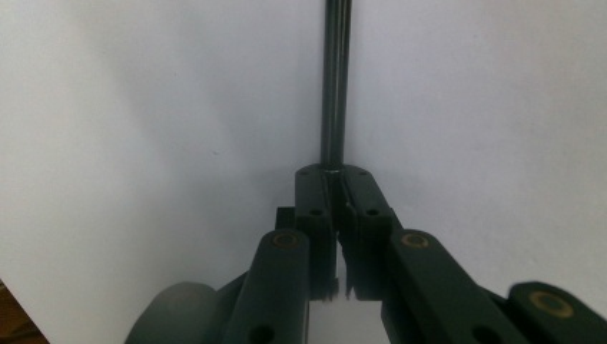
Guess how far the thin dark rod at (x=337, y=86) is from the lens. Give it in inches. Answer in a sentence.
The camera sees the thin dark rod at (x=337, y=86) at a depth of 4 in.
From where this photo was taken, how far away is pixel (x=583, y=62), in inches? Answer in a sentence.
From the viewpoint of this photo, pixel (x=583, y=62) is 4 in away.
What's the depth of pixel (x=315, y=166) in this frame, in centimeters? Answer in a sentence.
Seen from the camera, pixel (x=315, y=166) lies at a depth of 10 cm.
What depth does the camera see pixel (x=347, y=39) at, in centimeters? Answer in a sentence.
Pixel (x=347, y=39) lies at roughly 9 cm from the camera.
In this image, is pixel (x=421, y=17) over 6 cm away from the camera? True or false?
True.
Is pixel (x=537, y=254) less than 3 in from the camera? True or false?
False.
